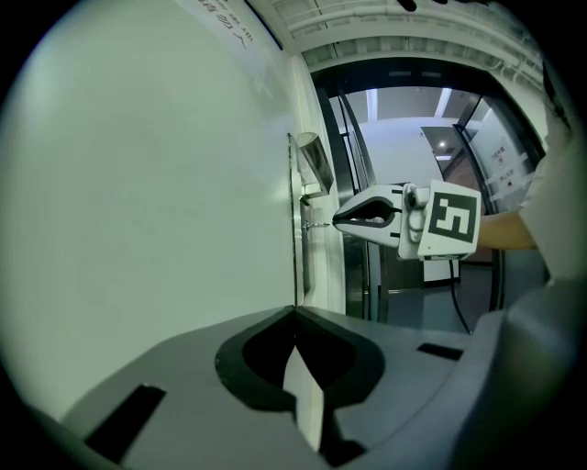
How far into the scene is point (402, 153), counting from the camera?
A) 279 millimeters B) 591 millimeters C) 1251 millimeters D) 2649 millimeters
D
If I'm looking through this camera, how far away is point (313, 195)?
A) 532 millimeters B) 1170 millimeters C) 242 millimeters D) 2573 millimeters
C
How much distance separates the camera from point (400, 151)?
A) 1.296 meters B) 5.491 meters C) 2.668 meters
C
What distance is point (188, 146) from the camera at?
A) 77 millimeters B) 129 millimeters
A
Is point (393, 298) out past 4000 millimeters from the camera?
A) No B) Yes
A
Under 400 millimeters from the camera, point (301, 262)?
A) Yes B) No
A
